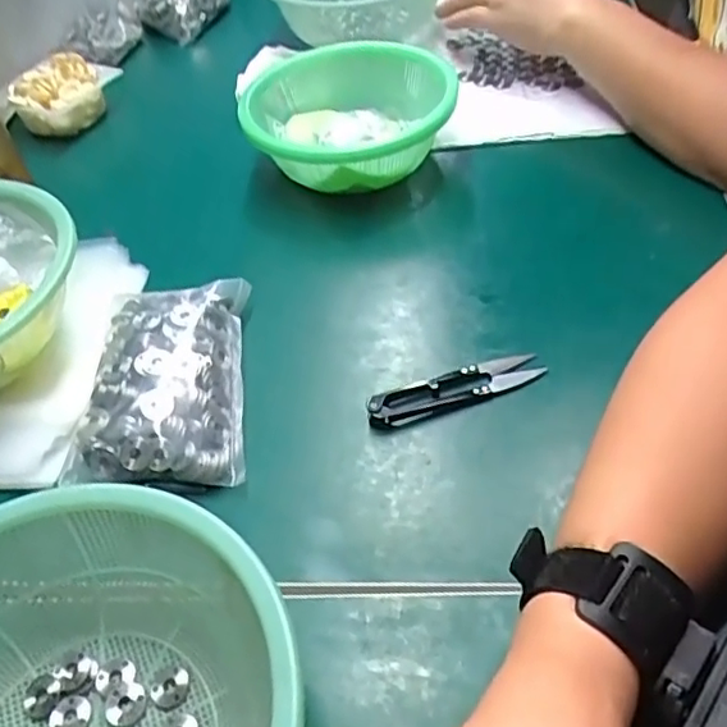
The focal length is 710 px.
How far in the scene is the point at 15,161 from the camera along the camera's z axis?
1.900 ft

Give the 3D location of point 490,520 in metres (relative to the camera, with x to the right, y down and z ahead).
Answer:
(0.063, 0.078, 0.355)

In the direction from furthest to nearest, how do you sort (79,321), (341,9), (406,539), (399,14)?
(399,14)
(341,9)
(79,321)
(406,539)

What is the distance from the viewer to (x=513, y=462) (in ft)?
1.240

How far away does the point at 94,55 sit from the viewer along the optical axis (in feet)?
2.474

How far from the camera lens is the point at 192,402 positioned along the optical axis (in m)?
0.394

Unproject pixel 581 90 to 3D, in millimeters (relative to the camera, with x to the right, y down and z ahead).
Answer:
(185, -232, 605)

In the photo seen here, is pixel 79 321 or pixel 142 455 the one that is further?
pixel 79 321

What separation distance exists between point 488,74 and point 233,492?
46.9 cm

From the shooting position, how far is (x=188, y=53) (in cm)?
79.5

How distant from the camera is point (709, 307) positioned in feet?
1.058

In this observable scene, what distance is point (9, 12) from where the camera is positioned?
2.372 ft

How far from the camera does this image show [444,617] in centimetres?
31.8

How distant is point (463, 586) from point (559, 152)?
376 mm

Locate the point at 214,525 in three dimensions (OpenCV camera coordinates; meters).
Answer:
(-0.061, 0.066, 0.291)

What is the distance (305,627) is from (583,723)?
138 mm

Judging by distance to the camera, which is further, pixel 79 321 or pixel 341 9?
pixel 341 9

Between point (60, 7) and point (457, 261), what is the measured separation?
1.793 ft

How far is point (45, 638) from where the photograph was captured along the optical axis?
325 mm

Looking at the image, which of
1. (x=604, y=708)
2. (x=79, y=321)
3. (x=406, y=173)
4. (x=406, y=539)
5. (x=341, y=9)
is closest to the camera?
(x=604, y=708)

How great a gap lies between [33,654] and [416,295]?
0.954ft

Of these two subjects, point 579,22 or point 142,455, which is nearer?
point 142,455

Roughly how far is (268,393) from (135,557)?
12.6 cm
